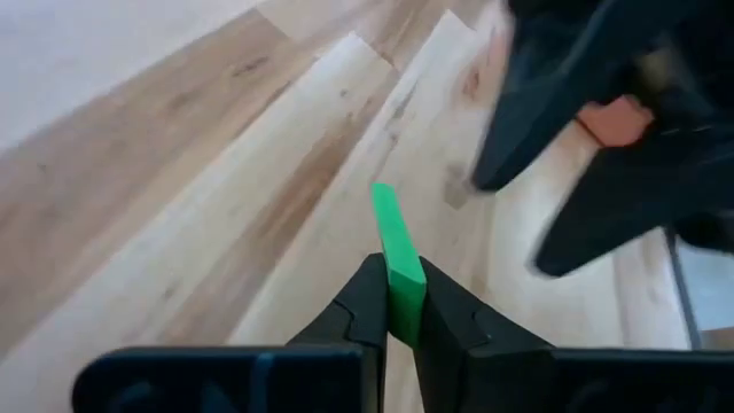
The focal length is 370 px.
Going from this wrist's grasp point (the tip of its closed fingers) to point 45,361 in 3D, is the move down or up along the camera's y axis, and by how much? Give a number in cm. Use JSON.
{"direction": "down", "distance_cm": 2.0}

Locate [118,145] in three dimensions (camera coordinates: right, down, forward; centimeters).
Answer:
(-8.7, -2.2, 12.7)

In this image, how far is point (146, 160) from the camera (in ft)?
0.43

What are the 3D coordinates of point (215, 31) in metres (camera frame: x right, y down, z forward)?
(-0.073, -0.084, 0.174)

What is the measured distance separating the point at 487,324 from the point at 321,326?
1.16 inches

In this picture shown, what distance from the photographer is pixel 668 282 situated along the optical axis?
12.95 inches

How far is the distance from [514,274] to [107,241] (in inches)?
7.66

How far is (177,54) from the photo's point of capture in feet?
0.52

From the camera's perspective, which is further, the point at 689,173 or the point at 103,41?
the point at 103,41

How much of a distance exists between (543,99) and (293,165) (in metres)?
0.10

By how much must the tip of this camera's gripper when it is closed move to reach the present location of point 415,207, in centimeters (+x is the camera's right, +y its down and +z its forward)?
(1.4, -2.0, 8.5)

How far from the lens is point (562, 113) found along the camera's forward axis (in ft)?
0.34

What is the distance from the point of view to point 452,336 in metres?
0.06

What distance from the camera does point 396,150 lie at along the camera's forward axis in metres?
0.21

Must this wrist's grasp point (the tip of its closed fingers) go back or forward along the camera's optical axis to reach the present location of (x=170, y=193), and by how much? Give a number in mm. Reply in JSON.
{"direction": "forward", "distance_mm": 20}

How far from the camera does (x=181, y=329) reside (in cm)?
11.3

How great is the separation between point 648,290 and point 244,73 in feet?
1.11

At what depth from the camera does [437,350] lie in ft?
0.23

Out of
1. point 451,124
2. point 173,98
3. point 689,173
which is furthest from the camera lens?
point 451,124

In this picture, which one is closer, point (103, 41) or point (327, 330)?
point (327, 330)

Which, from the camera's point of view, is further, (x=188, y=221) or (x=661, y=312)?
(x=661, y=312)

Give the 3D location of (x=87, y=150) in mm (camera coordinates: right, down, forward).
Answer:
(-93, -19, 121)

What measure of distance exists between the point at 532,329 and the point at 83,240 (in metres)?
0.20

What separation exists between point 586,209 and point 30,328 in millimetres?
162

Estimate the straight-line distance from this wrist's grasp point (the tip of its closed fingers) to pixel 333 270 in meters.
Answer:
0.05

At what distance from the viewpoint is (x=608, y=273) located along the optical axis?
27.6cm

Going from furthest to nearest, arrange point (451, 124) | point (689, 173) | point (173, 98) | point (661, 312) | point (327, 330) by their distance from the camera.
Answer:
point (661, 312) → point (451, 124) → point (173, 98) → point (689, 173) → point (327, 330)
